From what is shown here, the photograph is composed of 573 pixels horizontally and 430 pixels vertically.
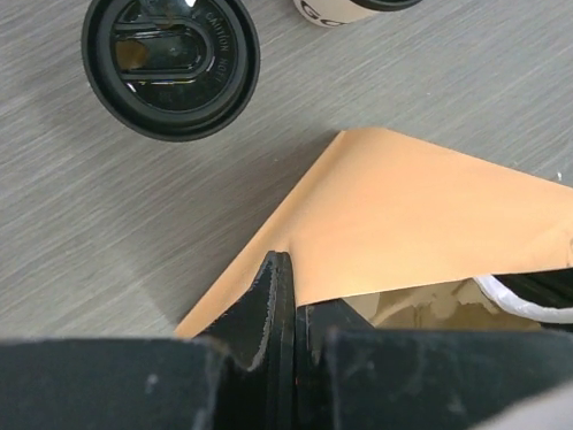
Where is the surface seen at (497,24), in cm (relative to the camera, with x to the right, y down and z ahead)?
(18.7, -16.9, 38.8)

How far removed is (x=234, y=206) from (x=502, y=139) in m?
0.252

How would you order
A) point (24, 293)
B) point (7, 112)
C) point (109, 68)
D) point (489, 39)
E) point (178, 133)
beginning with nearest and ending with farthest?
point (109, 68)
point (178, 133)
point (7, 112)
point (24, 293)
point (489, 39)

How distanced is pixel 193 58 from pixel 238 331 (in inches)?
6.92

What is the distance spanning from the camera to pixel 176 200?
0.349 m

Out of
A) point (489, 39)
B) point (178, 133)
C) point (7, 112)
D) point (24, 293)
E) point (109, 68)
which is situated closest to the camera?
point (109, 68)

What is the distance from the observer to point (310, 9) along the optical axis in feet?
1.063

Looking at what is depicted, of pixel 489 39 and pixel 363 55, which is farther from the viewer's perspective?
pixel 489 39

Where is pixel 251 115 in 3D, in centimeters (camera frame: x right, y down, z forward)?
(-2.7, -7.8, 35.2)

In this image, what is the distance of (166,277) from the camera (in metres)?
0.356

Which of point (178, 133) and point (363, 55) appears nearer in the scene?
point (178, 133)

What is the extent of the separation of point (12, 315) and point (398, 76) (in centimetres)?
35.3

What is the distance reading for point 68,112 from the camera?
0.322m

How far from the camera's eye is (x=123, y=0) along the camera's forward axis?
209 millimetres

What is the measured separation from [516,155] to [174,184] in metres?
0.309

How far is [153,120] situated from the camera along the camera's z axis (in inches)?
8.75

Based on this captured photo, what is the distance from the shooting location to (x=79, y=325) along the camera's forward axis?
0.347 meters

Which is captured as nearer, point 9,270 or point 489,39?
point 9,270

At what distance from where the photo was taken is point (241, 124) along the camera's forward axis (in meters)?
0.351

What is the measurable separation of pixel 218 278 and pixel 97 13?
21.4 centimetres

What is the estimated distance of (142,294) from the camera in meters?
0.354

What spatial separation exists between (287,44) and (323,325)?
306 millimetres

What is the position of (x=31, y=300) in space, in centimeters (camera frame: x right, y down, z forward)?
(-18.7, 6.3, 33.6)
